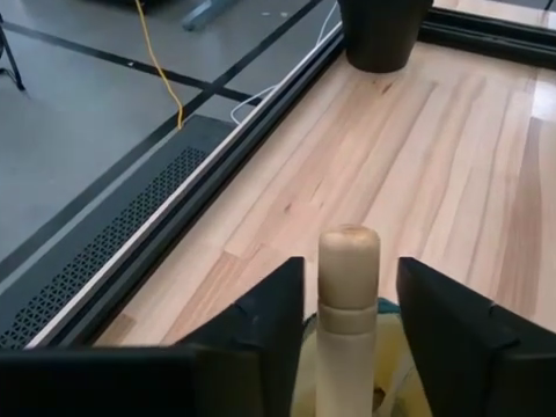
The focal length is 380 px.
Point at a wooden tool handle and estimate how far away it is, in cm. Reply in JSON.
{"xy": [351, 242], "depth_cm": 9.9}
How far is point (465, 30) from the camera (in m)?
0.521
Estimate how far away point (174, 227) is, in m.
0.303
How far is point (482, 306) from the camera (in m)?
0.073
